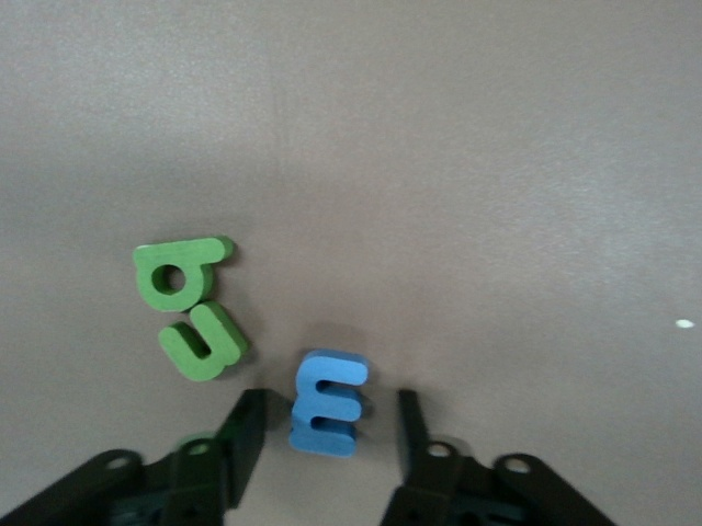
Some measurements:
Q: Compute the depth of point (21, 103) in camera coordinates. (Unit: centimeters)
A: 14.5 cm
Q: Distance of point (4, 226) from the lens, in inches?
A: 6.0 in
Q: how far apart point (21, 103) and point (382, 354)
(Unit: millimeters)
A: 152 mm
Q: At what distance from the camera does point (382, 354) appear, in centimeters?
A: 15.1 cm
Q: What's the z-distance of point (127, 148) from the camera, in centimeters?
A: 14.5 cm
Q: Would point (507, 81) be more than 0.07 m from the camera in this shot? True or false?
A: true
